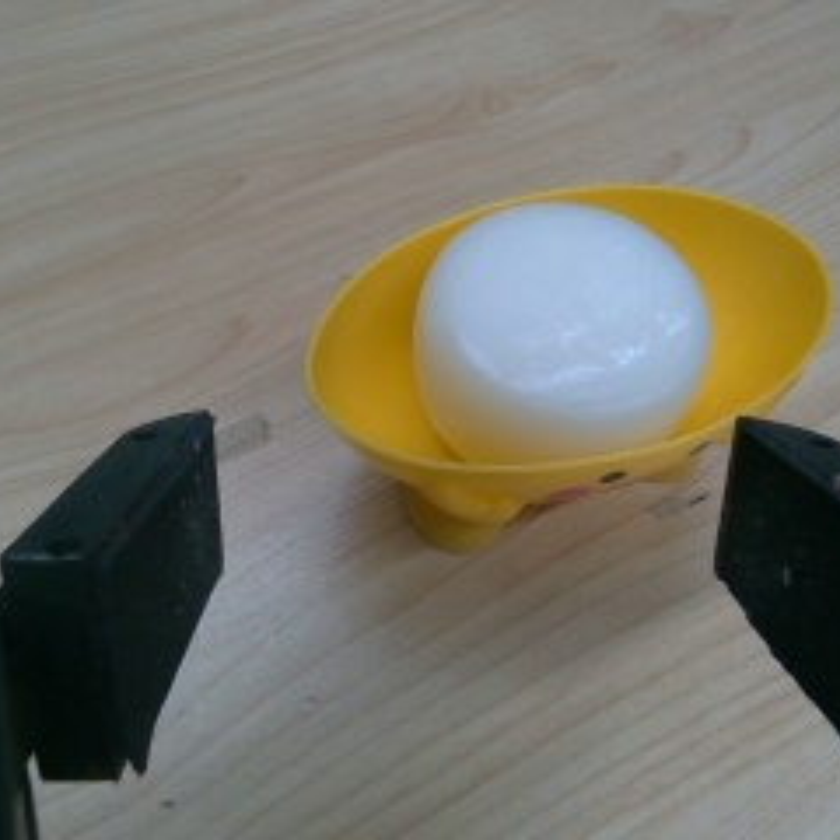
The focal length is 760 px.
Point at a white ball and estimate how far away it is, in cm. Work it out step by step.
Location: (561, 313)
Opposite edges: (418, 332), (708, 332)
Size in the image = 708 − 418 = 290 px
Physical size ≈ 6.3 cm
Distance from the camera = focal length × physical size / size in the image = 760 × 6.3 / 290 = 16.5 cm
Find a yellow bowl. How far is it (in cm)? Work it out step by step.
Location: (757, 271)
Opposite edges: (336, 426), (820, 262)
Size in the image = √((820 − 336)² + (426 − 262)²) = 511 px
Physical size ≈ 12.4 cm
Distance from the camera = focal length × physical size / size in the image = 760 × 12.4 / 511 = 18.4 cm
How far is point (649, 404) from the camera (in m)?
0.16
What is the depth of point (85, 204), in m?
0.27
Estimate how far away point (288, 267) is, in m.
0.25
